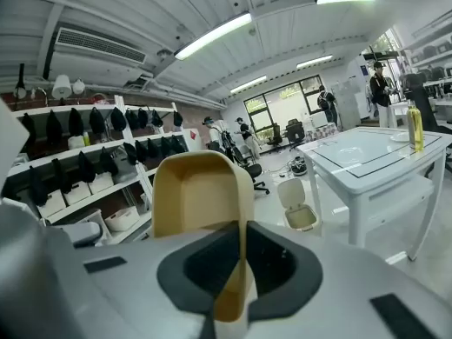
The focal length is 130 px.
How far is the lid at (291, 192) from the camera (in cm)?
97.0
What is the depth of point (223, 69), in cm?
326.3
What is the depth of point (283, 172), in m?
2.842
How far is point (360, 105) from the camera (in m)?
4.075
